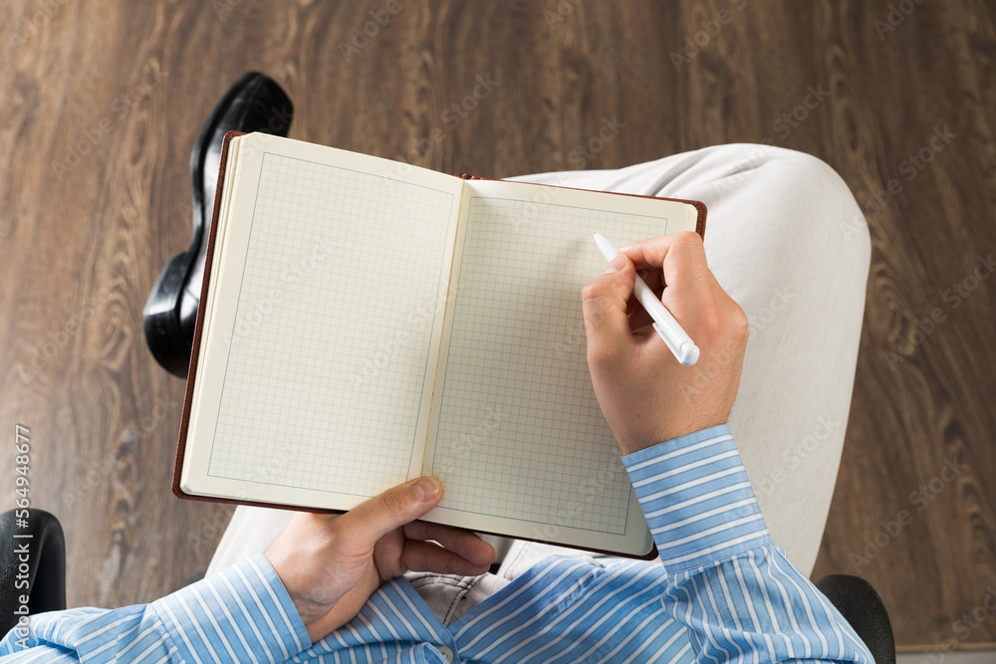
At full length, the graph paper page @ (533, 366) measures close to 20.2 centimeters.
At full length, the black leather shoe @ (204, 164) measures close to 30.6 centimeters.
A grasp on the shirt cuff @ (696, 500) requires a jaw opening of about 7.0 centimeters.
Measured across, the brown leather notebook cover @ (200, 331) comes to 29.1 centimeters.
